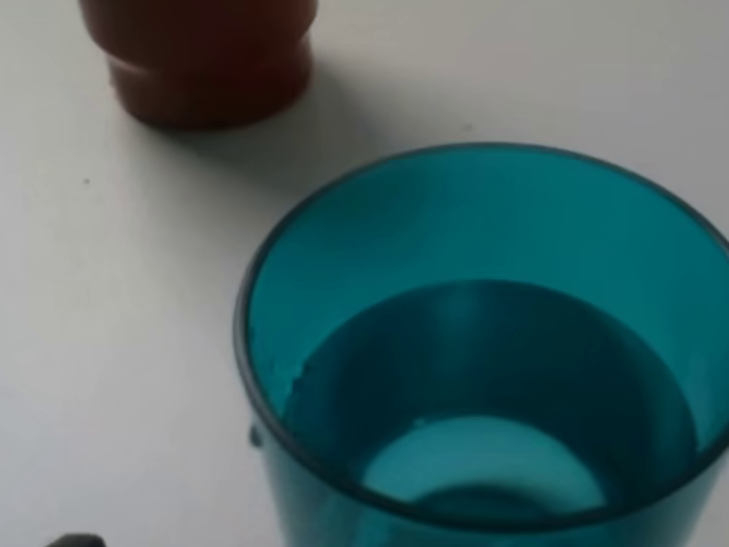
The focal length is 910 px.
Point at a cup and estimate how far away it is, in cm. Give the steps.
Pixel: (205, 47)
Opposite edges: (103, 49), (309, 49)
Size in the image = 309 - 103 = 206 px
Physical size ~ 6.8 cm
Distance = focal length * physical size / size in the image = 910 * 6.8 / 206 = 30.0 cm
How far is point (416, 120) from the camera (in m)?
0.320
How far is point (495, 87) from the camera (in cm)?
33.5
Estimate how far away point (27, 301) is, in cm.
26.0
